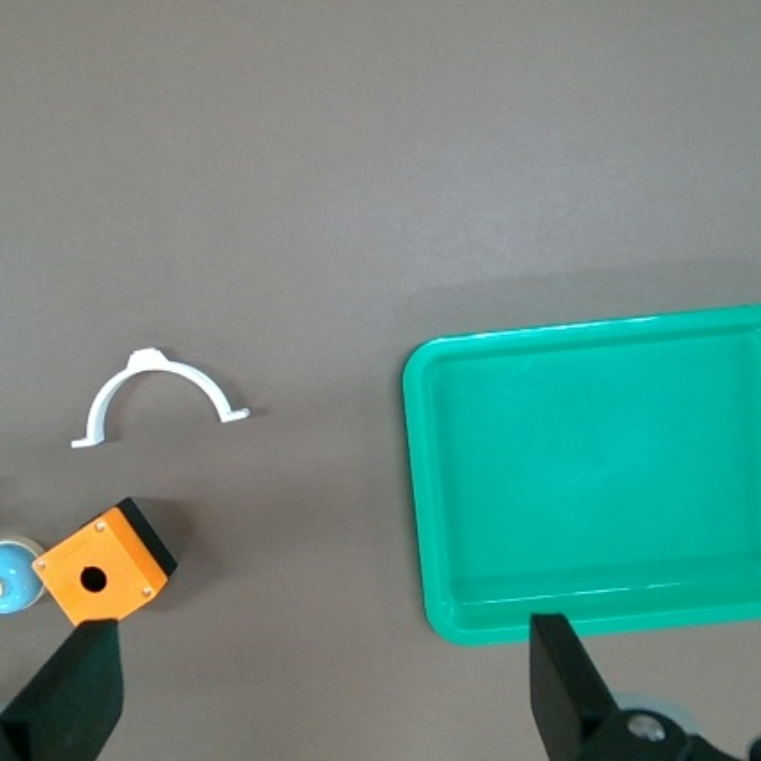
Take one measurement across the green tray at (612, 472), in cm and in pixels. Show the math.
Actual span ≈ 26.3 cm
Opposite edges: (602, 320), (632, 628)
Span in pixels = √((632 − 602)² + (628 − 320)²) = 309 px
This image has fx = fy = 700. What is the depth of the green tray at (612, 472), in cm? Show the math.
Depth = focal length × actual span / span in pixels = 700 × 26.3 / 309 = 59.6 cm
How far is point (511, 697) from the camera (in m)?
0.62
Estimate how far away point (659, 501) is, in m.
0.60
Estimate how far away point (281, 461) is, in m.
0.60
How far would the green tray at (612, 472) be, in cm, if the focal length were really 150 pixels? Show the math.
Depth = focal length × actual span / span in pixels = 150 × 26.3 / 309 = 12.8 cm
